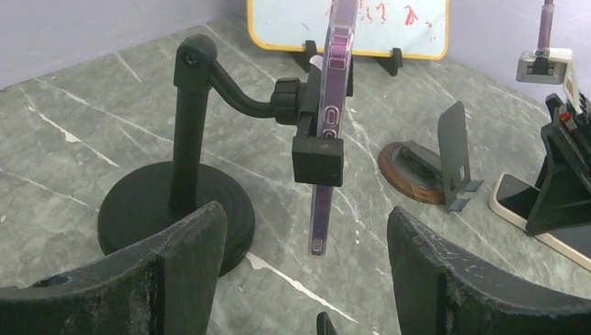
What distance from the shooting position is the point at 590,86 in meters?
0.68

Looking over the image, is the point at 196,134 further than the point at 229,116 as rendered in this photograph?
No

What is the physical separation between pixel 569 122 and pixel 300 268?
27.5 centimetres

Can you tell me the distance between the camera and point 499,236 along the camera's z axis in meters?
0.39

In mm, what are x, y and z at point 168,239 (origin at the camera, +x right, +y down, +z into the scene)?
(-33, 19, 106)

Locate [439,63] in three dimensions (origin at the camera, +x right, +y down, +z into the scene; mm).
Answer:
(259, -187, 692)

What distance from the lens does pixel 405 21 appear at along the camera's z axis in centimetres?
60.4

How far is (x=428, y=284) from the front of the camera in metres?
0.09

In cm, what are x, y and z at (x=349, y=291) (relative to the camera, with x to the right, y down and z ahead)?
(4.2, 9.5, 30.2)

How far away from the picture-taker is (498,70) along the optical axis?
742mm

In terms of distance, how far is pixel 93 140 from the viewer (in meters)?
0.36

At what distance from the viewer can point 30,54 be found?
1.273 feet

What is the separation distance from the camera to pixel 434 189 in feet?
1.32

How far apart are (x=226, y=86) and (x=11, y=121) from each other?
241mm

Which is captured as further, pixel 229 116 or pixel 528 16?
pixel 528 16

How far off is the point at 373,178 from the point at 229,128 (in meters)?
0.16

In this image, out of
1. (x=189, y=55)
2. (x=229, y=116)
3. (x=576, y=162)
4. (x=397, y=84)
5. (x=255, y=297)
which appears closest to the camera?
(x=189, y=55)

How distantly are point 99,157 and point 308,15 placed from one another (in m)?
0.33

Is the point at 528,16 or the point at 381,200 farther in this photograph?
the point at 528,16

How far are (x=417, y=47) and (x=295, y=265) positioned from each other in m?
0.46

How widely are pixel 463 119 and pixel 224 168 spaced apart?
24.9cm

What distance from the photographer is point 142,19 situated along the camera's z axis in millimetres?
485

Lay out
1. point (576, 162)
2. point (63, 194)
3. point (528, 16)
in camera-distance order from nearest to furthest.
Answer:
1. point (63, 194)
2. point (576, 162)
3. point (528, 16)
